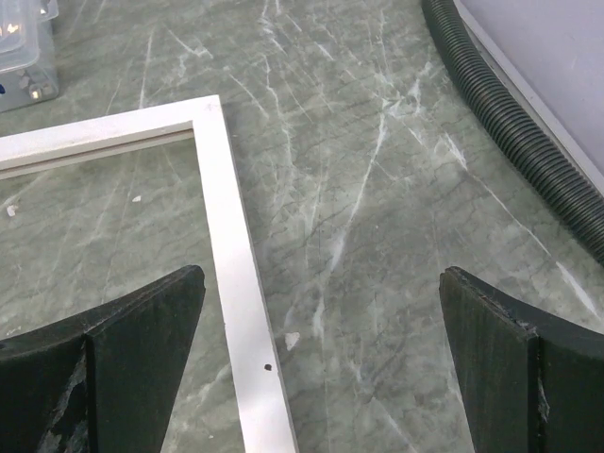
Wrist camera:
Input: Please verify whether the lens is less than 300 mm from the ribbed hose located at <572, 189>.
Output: Yes.
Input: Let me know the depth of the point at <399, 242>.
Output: 236 mm.
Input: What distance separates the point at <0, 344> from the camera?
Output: 86 mm.
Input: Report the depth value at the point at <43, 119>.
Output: 306 mm.
